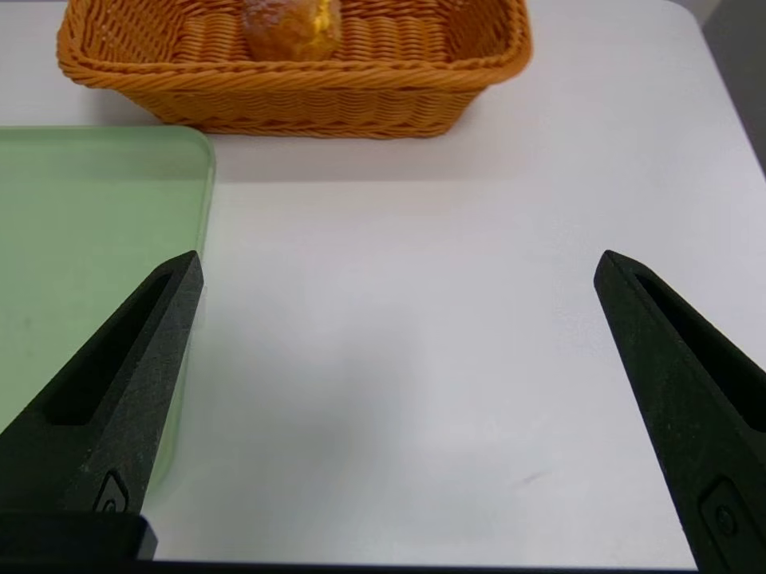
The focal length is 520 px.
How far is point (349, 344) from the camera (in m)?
0.324
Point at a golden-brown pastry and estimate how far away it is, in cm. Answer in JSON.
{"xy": [293, 26], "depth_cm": 38.8}
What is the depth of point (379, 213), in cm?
36.8
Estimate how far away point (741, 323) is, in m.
0.331
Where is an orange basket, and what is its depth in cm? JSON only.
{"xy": [428, 50], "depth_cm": 43.8}
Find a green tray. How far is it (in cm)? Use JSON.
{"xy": [9, 226], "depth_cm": 36.1}
